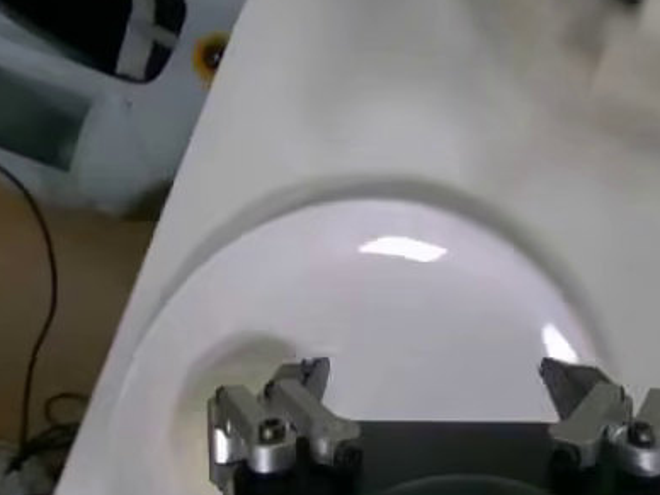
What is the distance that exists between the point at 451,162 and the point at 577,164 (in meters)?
0.095

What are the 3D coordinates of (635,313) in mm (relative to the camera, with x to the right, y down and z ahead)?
(221, 48, 378)

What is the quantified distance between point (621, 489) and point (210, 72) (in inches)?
35.95

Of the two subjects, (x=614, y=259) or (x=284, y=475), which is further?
(x=614, y=259)

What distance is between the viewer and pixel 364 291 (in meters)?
0.378

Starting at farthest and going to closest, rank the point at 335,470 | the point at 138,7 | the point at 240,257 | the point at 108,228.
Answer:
the point at 108,228
the point at 138,7
the point at 240,257
the point at 335,470

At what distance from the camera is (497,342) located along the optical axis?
37.1 centimetres

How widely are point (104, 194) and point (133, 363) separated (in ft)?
2.155

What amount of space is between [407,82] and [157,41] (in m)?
0.649

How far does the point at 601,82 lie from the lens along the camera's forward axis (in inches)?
10.63

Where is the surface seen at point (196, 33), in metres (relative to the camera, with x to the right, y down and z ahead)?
(-0.214, -0.349, 0.938)

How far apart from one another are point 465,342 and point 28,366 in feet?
3.372

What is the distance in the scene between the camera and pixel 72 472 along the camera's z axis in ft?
1.259

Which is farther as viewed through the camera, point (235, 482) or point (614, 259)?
point (614, 259)

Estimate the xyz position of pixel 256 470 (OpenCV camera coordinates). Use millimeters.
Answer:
(-18, 56, 146)

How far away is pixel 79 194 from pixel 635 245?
0.851 meters

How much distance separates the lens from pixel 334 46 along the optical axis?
407 millimetres

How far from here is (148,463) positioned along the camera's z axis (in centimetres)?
37.1

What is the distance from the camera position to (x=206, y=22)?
94.2 centimetres

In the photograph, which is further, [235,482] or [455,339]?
[455,339]

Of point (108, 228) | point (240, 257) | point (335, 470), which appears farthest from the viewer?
point (108, 228)

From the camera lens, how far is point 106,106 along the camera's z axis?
0.926 m

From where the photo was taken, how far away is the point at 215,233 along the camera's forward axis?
0.396 meters
